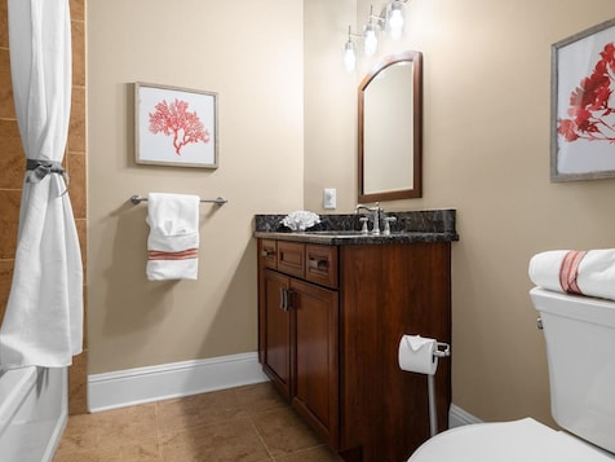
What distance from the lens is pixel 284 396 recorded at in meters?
2.06

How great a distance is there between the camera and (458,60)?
1644 mm

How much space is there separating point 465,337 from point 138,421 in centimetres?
153

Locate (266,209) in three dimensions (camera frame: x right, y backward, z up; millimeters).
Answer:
(-236, -2451, 131)

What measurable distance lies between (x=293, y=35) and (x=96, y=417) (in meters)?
2.32

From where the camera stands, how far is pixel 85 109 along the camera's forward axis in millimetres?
2034

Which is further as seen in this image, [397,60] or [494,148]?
[397,60]

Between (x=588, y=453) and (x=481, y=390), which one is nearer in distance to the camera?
(x=588, y=453)

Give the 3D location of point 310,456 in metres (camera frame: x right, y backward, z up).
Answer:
(0.02, -1.64, -0.89)

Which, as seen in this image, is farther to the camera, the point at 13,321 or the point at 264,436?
the point at 264,436

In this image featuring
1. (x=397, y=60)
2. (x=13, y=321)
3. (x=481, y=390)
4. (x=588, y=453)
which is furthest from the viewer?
(x=397, y=60)

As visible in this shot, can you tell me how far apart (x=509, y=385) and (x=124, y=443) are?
157 cm

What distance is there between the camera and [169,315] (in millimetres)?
2241

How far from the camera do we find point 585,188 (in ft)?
3.91

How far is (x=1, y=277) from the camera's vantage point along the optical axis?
1.91 m

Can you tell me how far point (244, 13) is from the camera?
2.37 metres

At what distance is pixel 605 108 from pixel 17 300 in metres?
1.81

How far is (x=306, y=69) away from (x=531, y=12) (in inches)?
55.8

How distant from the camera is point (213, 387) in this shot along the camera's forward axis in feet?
7.61

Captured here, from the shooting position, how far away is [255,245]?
7.94 feet

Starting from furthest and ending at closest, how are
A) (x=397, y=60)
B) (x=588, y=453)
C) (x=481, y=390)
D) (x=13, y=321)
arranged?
(x=397, y=60), (x=481, y=390), (x=13, y=321), (x=588, y=453)

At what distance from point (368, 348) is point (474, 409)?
532 millimetres

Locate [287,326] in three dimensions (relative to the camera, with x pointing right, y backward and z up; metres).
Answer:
(-0.09, -1.93, -0.44)
